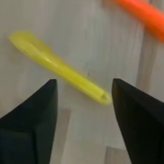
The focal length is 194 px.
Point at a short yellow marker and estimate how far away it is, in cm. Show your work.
Location: (59, 72)
Edges: (13, 33), (109, 103)
Apparent span = √((109 − 13)² + (103 − 33)²) = 119 px
True span ≈ 8.9 cm
Depth = focal length × true span ÷ apparent span = 194 × 8.9 ÷ 119 = 14.5 cm
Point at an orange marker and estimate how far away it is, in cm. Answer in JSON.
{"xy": [139, 8], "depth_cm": 14.1}
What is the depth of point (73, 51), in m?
0.148
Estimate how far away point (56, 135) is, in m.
0.139
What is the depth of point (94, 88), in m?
0.137
